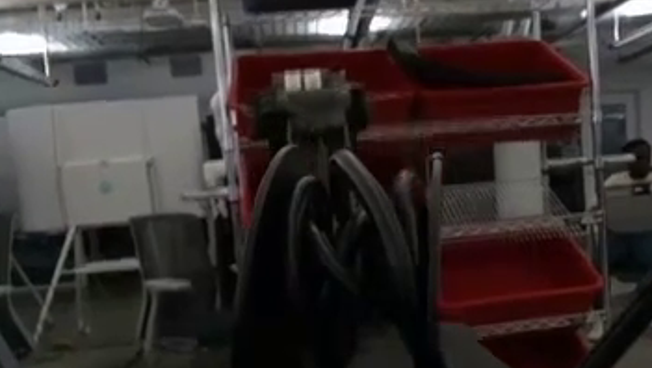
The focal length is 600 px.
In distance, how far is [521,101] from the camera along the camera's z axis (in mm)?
1940

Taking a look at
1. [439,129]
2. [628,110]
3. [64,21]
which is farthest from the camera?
[64,21]

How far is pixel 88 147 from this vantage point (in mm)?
5248

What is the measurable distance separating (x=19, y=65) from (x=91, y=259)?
1.699m

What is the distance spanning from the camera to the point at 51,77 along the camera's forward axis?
5345mm

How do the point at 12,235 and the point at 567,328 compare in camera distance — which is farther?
the point at 12,235

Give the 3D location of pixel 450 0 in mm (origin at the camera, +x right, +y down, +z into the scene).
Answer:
(764, -1101, 3723)

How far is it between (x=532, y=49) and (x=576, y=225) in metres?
0.673

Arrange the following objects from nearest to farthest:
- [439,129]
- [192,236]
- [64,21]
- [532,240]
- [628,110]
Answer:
[439,129] < [532,240] < [192,236] < [628,110] < [64,21]

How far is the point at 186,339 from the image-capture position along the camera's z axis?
125.00 inches

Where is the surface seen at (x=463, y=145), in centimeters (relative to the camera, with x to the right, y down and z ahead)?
(46.0, -12.4, 199.1)

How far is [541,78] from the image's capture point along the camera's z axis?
203.3 centimetres

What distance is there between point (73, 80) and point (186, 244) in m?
2.626

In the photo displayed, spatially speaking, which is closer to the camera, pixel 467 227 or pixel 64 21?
pixel 467 227

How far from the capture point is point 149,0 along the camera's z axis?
4812 millimetres

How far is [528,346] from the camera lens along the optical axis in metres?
2.008

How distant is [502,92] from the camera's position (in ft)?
6.331

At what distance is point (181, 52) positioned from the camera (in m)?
5.405

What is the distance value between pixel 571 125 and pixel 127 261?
416.1 cm

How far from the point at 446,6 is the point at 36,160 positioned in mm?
3583

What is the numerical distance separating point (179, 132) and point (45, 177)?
115.2 cm

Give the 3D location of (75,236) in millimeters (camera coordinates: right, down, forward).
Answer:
(-2089, 458, 5200)

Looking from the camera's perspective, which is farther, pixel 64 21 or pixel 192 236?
pixel 64 21
